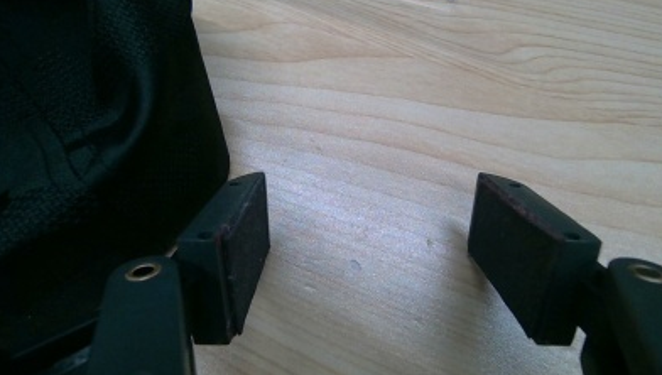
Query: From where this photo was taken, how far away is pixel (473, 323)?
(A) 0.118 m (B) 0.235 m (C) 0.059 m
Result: A
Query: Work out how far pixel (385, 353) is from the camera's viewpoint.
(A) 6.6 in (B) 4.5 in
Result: B
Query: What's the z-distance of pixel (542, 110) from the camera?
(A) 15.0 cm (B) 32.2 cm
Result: A
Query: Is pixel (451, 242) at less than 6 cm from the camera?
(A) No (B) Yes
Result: A
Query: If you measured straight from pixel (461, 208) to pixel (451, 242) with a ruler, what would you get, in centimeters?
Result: 1.4 cm
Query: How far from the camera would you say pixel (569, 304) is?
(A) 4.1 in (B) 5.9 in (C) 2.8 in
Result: C
